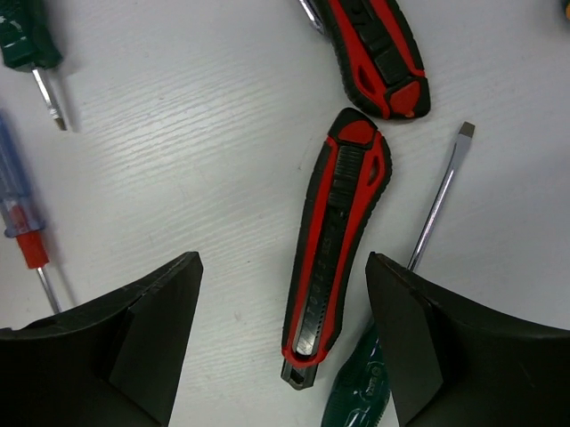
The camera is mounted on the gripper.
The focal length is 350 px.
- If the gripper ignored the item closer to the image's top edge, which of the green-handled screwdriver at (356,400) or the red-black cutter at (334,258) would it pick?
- the green-handled screwdriver
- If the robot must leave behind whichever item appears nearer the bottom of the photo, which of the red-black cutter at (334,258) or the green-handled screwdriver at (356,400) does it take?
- the red-black cutter
